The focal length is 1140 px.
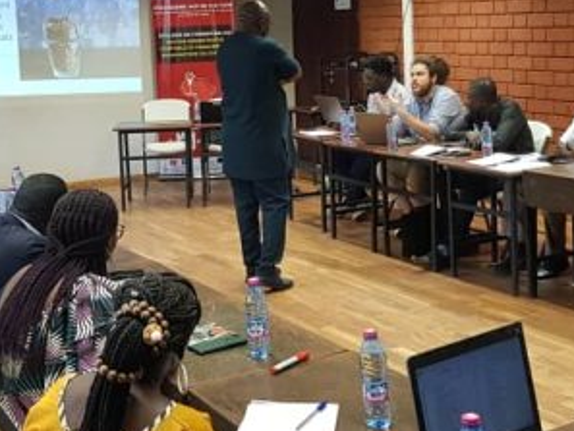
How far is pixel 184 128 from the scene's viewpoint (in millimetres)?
8962

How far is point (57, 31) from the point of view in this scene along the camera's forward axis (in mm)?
10314

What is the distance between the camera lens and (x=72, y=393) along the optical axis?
1.98m

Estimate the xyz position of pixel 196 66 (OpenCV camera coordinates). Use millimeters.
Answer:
(-826, -1354, 10546)

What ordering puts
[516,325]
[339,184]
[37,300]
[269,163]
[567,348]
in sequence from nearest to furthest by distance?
[516,325] → [37,300] → [567,348] → [269,163] → [339,184]

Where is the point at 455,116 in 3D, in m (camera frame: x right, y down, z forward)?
(1.03, -0.60, 7.02)

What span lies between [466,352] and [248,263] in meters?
4.05

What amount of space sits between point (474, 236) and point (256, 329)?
395 cm

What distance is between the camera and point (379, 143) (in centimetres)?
697

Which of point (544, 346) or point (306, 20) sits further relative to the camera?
point (306, 20)

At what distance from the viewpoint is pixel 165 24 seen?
1043 cm

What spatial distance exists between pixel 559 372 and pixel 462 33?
15.3 feet

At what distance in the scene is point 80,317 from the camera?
2591 mm

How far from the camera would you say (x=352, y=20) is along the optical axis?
402 inches

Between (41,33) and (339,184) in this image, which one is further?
(41,33)

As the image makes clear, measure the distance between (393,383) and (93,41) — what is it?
8315mm

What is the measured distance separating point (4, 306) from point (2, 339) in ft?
0.25

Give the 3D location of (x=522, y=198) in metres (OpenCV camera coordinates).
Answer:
(1.15, -0.08, 5.55)

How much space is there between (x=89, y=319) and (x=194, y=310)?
620 millimetres

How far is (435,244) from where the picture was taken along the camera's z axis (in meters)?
6.34

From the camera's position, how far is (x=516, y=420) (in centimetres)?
212

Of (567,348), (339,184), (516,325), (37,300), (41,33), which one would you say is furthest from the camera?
(41,33)

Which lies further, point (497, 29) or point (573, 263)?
point (497, 29)
